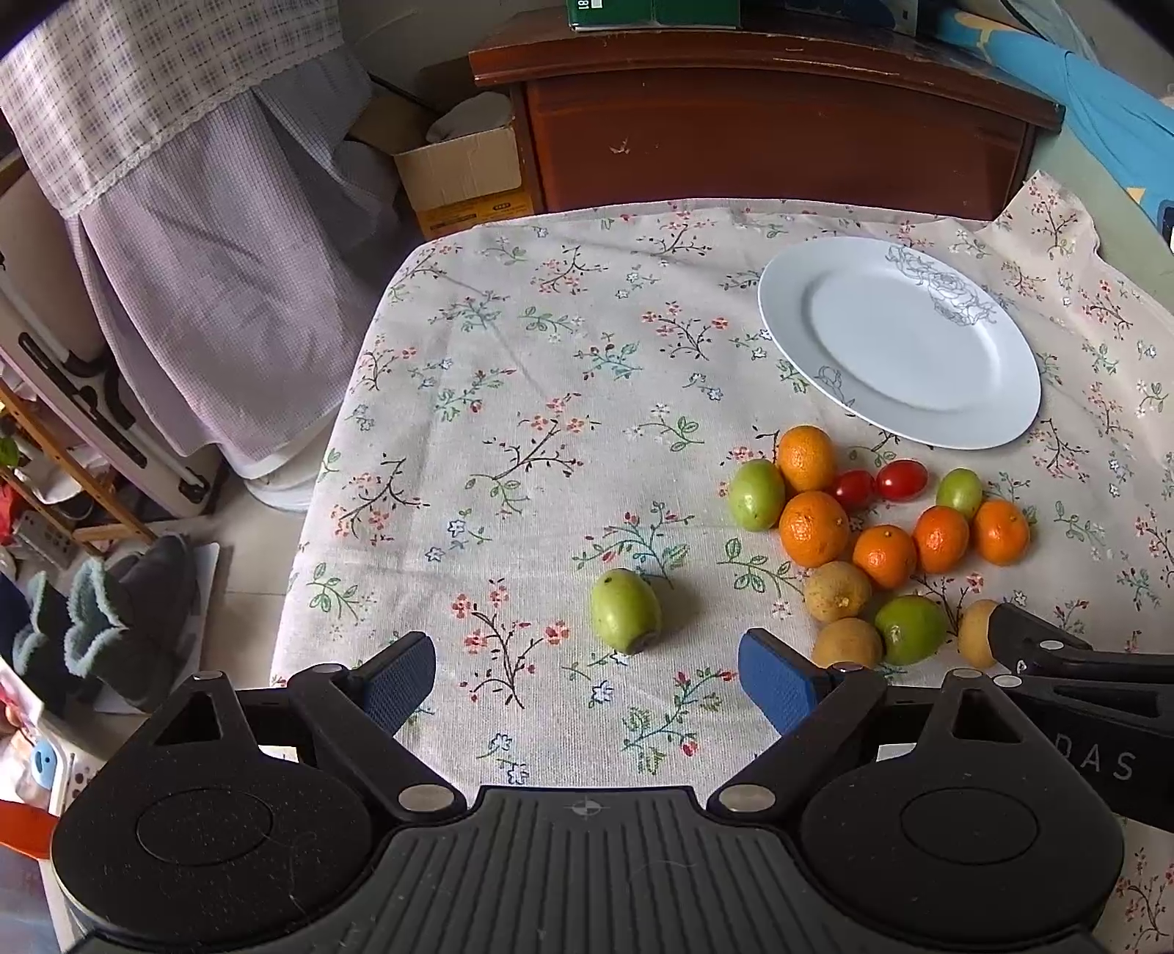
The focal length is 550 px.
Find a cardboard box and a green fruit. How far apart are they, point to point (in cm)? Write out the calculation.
Cardboard box: at (458, 183), depth ~ 47.1 cm
Green fruit: at (756, 488), depth ~ 23.7 cm
Offset across the image ~ 37.7 cm
Depth offset = 47.1 - 23.7 = 23.4 cm
Straight-line distance = sqrt(offset across the image**2 + depth offset**2) = sqrt(37.7**2 + 23.4**2) = 44.4 cm
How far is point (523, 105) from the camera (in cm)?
32.0
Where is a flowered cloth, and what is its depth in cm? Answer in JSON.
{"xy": [556, 402], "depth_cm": 30.8}
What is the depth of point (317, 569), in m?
0.26
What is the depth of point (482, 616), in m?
0.24
